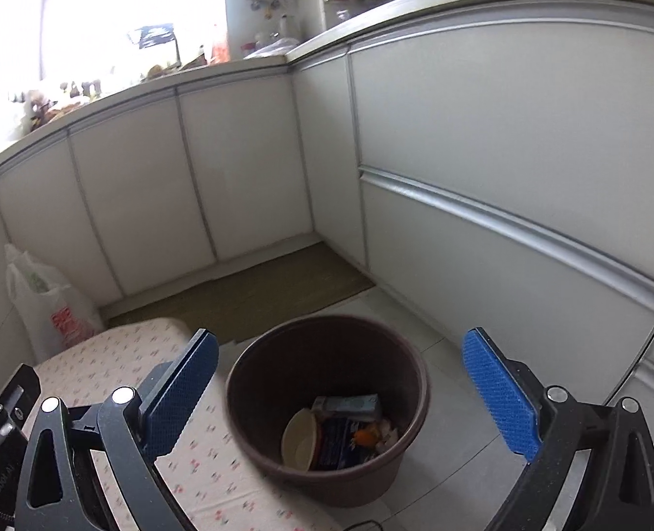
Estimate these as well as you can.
- depth reading for pixel [149, 59]: 95.1 centimeters.
- depth order pixel [233, 297] vs pixel [146, 100] - farther: Pixel [233, 297].
- nearest to cam (pixel [235, 382]|pixel [379, 44]): Pixel [235, 382].
- pixel [556, 88]/pixel [491, 308] closer to camera: Pixel [556, 88].
- d(pixel [379, 44], pixel [491, 308]): 56.9 centimeters.
